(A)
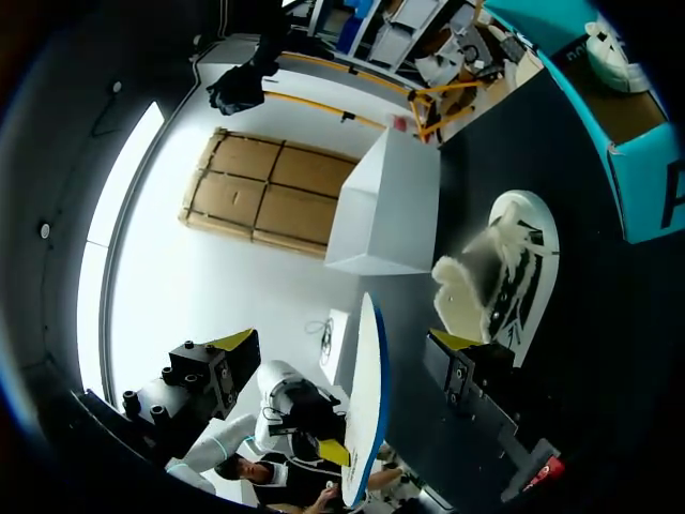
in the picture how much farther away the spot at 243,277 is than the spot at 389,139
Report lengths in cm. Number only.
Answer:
105.0
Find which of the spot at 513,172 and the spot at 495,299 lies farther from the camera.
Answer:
spot at 513,172
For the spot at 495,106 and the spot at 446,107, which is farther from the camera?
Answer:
spot at 446,107
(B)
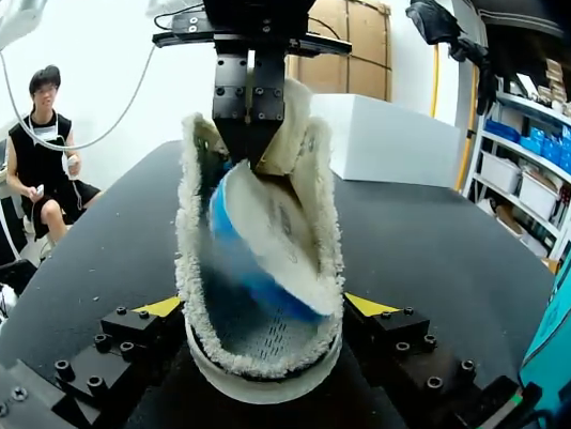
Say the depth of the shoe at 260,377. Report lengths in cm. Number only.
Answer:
6.2
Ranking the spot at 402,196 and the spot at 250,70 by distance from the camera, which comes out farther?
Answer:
spot at 402,196
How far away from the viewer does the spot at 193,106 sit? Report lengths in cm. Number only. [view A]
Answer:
150.9
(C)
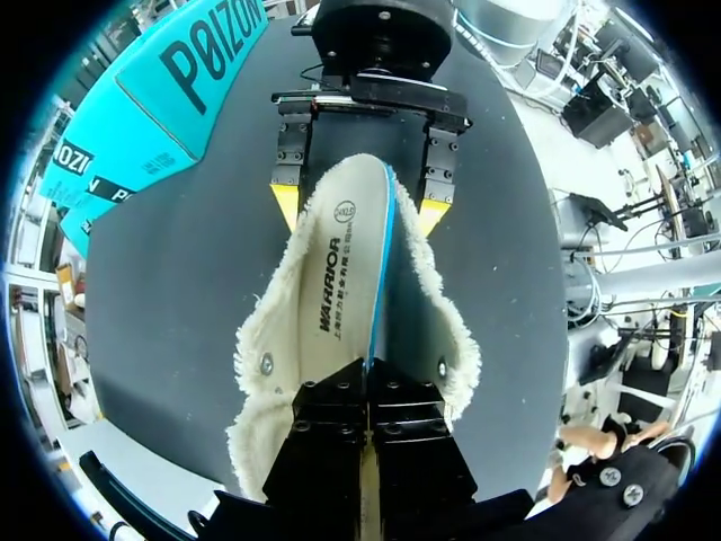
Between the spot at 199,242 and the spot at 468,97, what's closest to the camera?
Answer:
spot at 199,242
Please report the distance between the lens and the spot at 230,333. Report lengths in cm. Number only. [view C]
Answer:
16.9
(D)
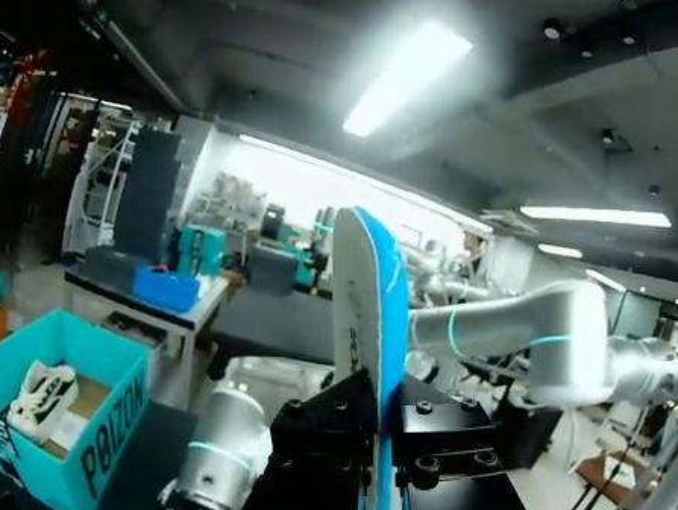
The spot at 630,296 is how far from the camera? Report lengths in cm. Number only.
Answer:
523.3
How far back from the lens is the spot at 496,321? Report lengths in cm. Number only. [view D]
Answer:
43.5
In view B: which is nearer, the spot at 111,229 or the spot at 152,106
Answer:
spot at 111,229
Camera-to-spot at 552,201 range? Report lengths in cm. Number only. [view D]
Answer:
478.7
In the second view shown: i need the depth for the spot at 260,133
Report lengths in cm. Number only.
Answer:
13.5
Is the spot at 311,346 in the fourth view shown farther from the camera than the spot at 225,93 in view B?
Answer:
yes
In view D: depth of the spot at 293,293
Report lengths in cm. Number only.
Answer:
239.3
